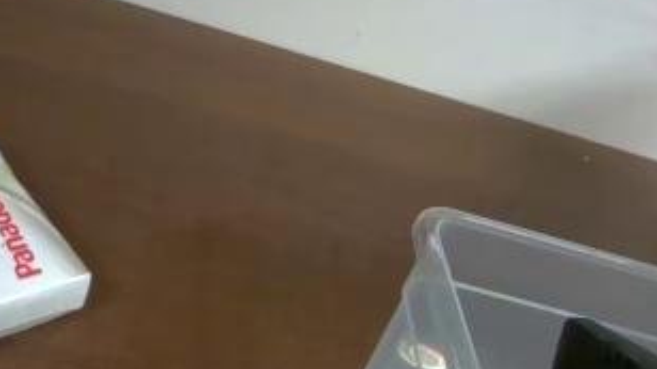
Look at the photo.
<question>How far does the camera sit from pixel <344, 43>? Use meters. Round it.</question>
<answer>0.63 m</answer>
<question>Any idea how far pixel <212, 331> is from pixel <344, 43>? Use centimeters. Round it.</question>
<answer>37 cm</answer>
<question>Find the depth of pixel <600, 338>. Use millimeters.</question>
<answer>94 mm</answer>
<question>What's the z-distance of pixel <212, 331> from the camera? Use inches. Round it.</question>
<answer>13 in</answer>
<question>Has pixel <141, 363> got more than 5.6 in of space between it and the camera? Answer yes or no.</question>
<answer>Yes</answer>
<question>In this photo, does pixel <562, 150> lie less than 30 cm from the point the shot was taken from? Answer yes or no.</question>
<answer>No</answer>
